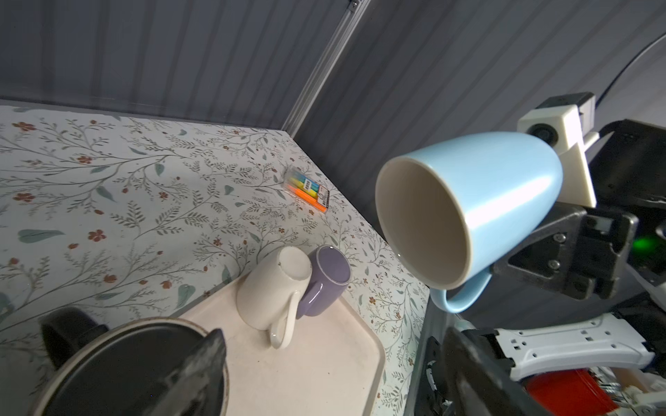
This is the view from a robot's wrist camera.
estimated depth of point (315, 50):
71.8 cm
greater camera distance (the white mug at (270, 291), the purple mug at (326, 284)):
the purple mug
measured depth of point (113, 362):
15.0 cm
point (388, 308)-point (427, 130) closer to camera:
point (388, 308)
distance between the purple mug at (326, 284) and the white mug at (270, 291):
9.1 cm
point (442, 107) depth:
64.6 cm
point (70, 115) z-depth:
37.6 cm
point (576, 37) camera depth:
50.2 cm
